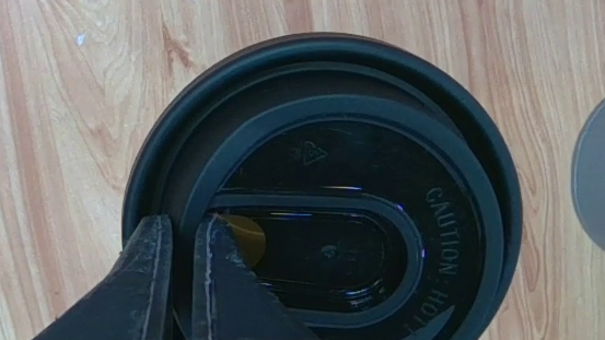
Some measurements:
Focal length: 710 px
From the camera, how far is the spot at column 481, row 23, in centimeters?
38.4 centimeters
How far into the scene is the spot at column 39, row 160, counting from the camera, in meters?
0.312 meters
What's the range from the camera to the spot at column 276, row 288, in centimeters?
15.1 centimeters
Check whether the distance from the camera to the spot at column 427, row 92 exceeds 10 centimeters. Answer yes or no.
yes
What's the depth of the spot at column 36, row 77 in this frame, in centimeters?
30.6 centimeters
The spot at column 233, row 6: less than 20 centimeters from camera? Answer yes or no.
no
